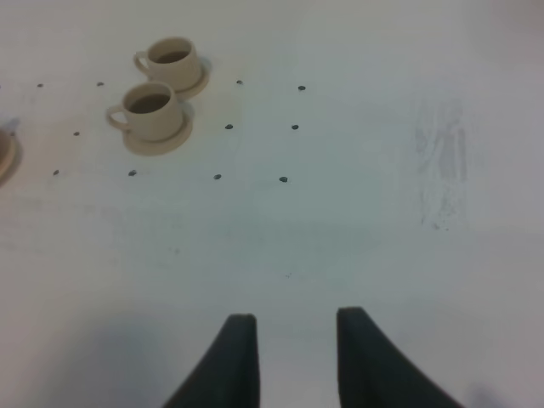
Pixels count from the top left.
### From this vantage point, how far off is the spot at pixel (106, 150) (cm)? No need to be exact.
Estimated at 54 centimetres.

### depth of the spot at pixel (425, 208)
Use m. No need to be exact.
Close to 0.44 metres.

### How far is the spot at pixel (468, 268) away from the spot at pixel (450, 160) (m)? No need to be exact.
That's roughly 0.12 metres.

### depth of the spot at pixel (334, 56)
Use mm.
Estimated at 599 millimetres.

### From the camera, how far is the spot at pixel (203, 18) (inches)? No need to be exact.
Depth: 27 inches.

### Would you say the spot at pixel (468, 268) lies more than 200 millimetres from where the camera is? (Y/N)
Y

